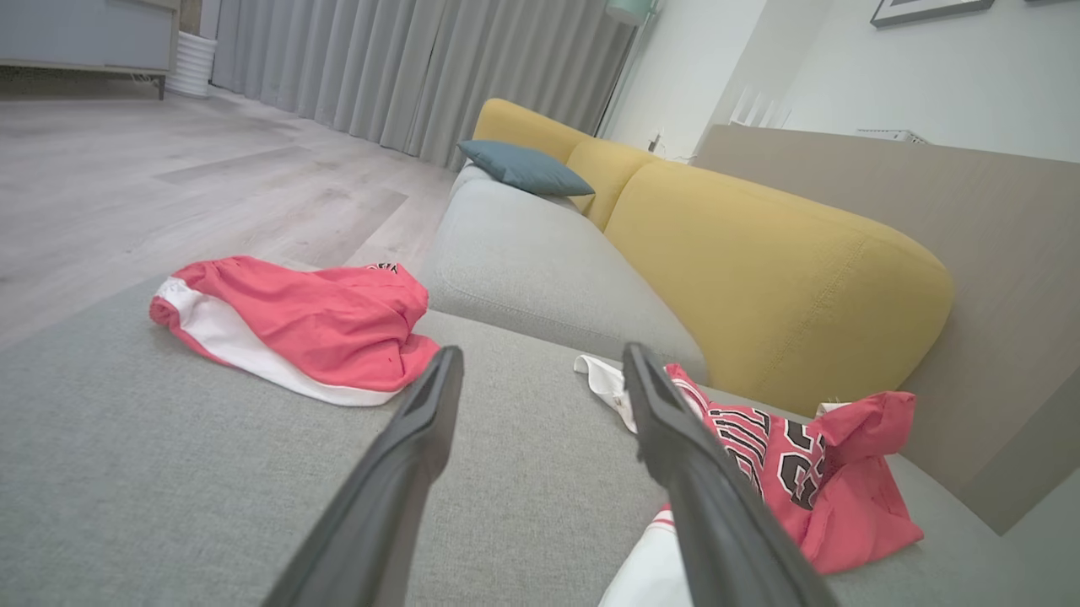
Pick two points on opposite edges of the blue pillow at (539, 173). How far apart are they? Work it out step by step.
Physical span ≈ 64.3 cm
Opposite edges: (458, 144), (594, 193)
Span in the image = sqrt((594 - 458)^2 + (193 - 144)^2) = 145 px
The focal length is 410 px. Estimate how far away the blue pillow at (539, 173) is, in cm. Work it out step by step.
Depth = focal length * physical span / span in the image = 410 * 64.3 / 145 = 181.8 cm
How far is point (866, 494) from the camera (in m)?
0.383
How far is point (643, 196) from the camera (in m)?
1.431
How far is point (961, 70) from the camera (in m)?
1.056
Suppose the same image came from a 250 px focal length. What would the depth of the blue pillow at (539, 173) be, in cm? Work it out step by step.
Depth = focal length * physical span / span in the image = 250 * 64.3 / 145 = 110.9 cm
